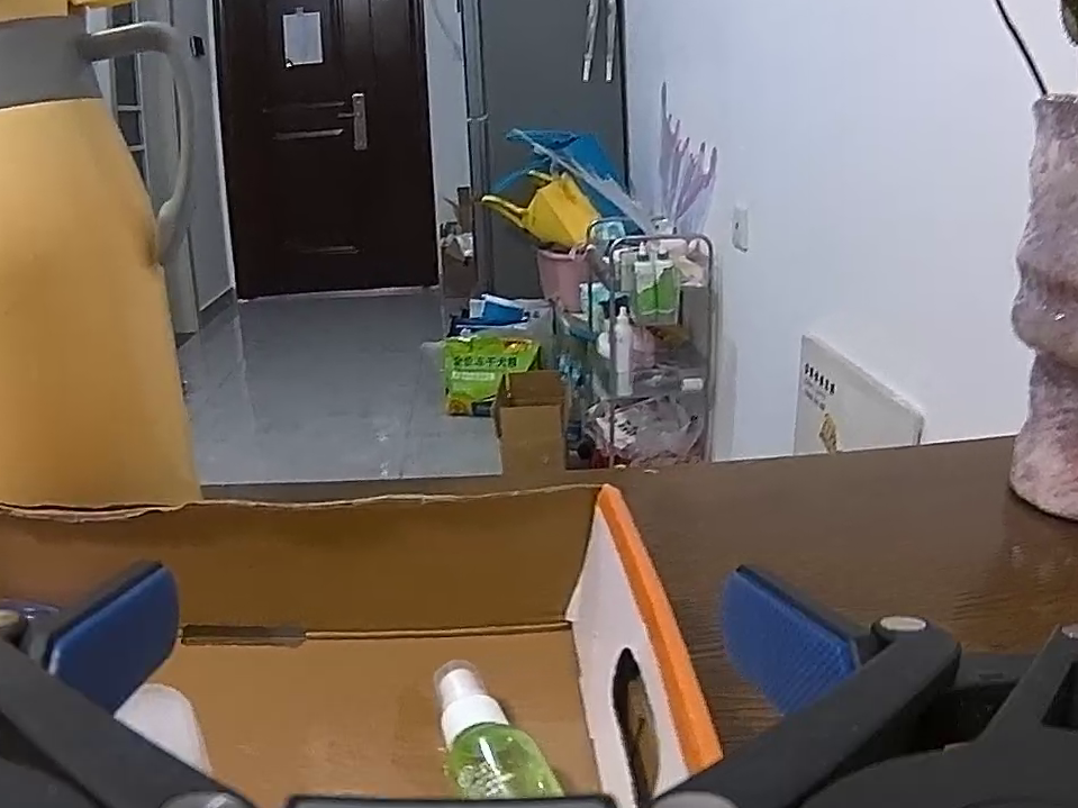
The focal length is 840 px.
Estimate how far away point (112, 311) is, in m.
0.392
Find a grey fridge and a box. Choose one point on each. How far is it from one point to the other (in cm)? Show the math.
Grey fridge: pixel (522, 15), depth ≈ 272.0 cm
Box: pixel (528, 406), depth ≈ 210.9 cm
Gap across the image ≈ 132.7 cm
Depth gap = 272.0 − 210.9 = 61.1 cm
Total distance = √(gap across the image² + depth gap²) = √(132.7² + 61.1²) = 146.1 cm
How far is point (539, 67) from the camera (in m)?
2.778
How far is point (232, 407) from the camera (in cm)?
311.1
